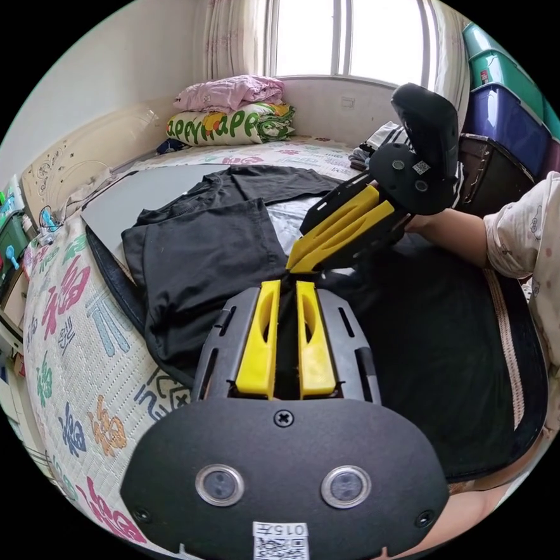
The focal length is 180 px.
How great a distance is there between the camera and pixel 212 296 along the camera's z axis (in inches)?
8.94

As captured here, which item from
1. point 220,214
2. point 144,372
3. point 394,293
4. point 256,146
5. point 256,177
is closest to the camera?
point 144,372

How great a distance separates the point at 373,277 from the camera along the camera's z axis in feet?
0.844

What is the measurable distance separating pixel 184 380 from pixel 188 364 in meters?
0.020

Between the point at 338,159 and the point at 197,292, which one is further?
the point at 338,159

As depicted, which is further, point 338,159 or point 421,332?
point 338,159

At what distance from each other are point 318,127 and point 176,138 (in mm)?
1479

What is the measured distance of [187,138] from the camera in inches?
50.69

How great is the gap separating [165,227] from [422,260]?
538 millimetres

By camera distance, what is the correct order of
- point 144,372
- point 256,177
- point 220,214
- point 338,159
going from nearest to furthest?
point 144,372 → point 220,214 → point 256,177 → point 338,159

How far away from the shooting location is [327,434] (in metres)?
0.040

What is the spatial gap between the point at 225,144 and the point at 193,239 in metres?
1.454

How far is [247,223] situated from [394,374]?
34.6 centimetres

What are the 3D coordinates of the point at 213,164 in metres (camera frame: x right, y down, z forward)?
(-0.328, -0.555, 0.722)

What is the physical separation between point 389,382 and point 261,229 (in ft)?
1.029

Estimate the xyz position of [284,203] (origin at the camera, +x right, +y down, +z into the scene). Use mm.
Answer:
(10, -183, 401)

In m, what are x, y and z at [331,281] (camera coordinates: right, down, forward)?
(0.076, 0.002, 0.257)

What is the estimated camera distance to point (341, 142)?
1.363m

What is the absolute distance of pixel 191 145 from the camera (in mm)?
1384

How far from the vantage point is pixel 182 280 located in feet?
0.795

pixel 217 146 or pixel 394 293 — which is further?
pixel 217 146

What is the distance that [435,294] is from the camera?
0.227m

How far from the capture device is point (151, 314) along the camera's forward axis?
0.198 meters
